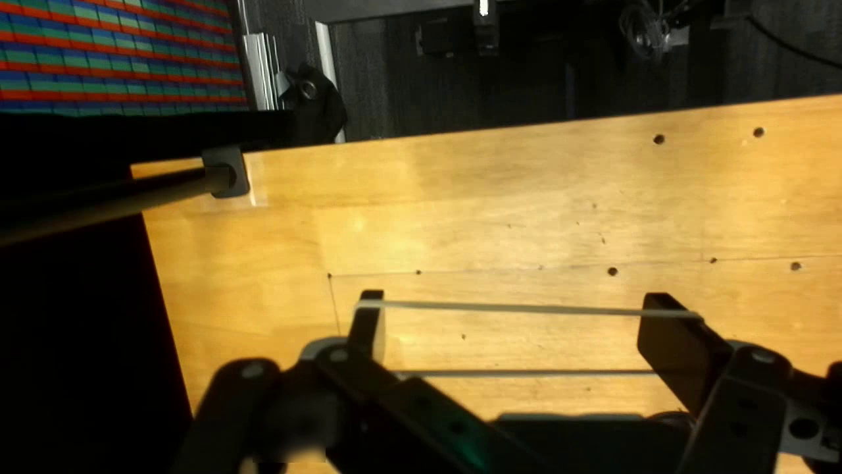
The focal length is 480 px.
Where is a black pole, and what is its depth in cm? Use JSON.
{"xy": [66, 211], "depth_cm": 32.5}
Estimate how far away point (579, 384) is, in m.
0.518
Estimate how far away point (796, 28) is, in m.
1.191
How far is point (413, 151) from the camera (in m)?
0.485
